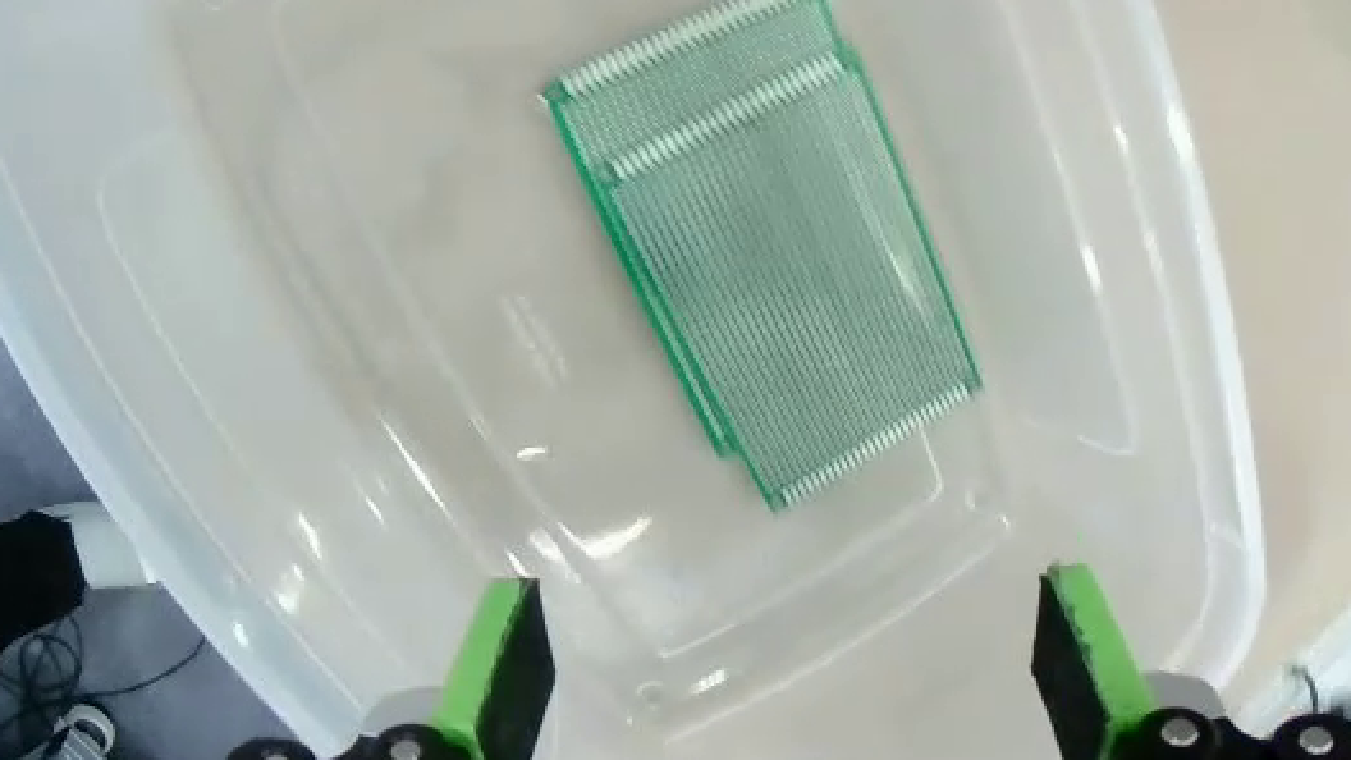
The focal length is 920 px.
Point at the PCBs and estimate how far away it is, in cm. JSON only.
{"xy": [761, 231], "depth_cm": 25.5}
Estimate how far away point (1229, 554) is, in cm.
22.3
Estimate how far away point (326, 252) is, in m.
0.22
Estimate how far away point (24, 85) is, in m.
0.18
